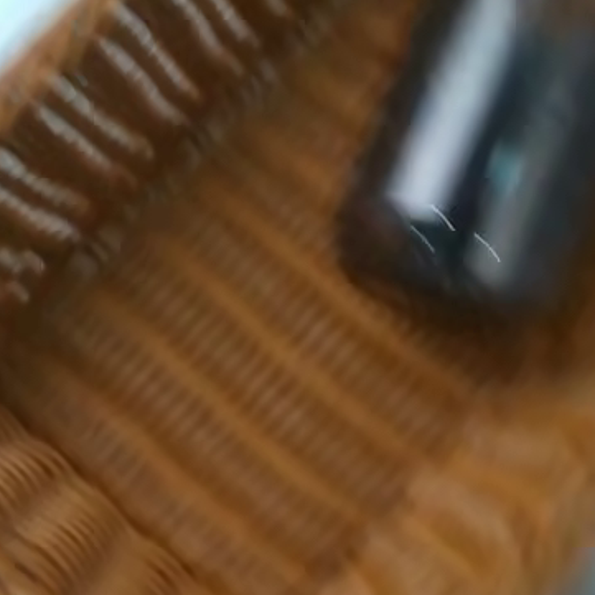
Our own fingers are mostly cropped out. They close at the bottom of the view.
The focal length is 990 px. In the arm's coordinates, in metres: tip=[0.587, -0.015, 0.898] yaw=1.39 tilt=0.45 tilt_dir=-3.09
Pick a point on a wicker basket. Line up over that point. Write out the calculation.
Wicker basket: at (91, 360)
Where the gripper would land: (274, 444)
Offset right in the picture ~ -0.056 m
Offset up in the picture ~ 0.024 m
Picture right, in the arm's axes = (cos(yaw), sin(yaw)) = (cos(1.39), sin(1.39)) = (0.180, 0.984)
Picture up, in the arm's axes = (-sin(yaw), cos(yaw)) = (-0.984, 0.180)
Move = offset right * picture right + offset up * picture up = -0.056 * (0.180, 0.984) + 0.024 * (-0.984, 0.180) = (-0.034, -0.051) m
New position = tip + move = (0.587, -0.015) + (-0.034, -0.051) = (0.553, -0.066) m
Distance to move = sqrt((-0.034)**2 + (-0.051)**2) = 0.061 m
Lined up to begin with (within 0.02 m)? 0.061 >= 0.02, so no
